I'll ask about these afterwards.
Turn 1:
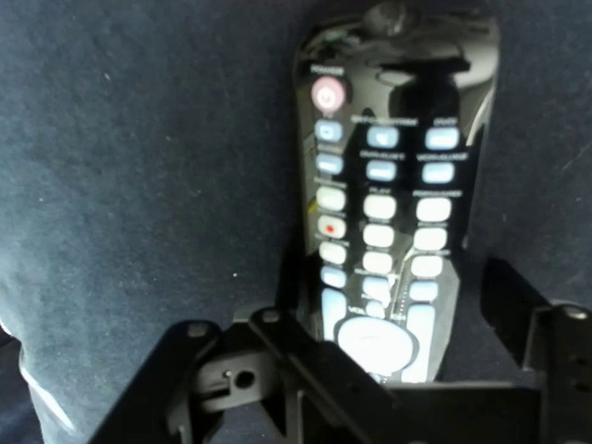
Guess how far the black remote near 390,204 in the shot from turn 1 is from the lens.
0.120 metres.
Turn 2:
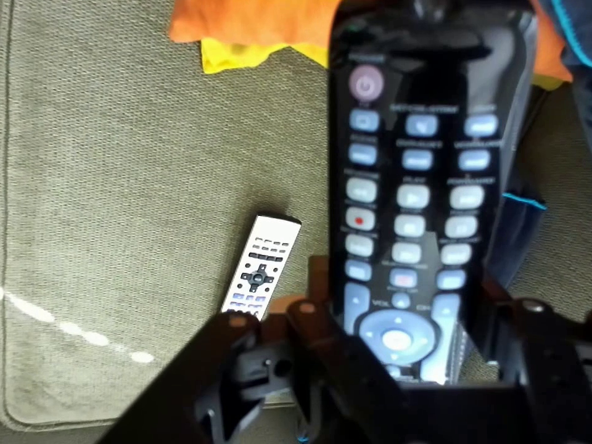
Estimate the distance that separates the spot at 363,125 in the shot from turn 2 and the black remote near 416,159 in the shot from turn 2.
~0.017 metres
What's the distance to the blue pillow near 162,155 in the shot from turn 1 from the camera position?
Roughly 0.141 metres from the viewpoint.
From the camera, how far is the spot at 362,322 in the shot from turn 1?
0.147 metres from the camera.
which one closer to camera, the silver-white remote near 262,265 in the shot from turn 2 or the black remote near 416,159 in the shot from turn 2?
Pretty sure it's the black remote.
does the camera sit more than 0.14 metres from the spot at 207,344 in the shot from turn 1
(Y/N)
N.
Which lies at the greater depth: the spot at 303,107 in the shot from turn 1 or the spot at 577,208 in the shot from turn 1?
The spot at 577,208 in the shot from turn 1 is the farther one.
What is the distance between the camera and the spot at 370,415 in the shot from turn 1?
0.077 metres.
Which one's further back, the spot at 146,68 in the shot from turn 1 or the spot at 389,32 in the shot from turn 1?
The spot at 146,68 in the shot from turn 1 sits farther back.
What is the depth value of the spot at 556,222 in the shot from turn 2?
Depth: 0.470 metres.
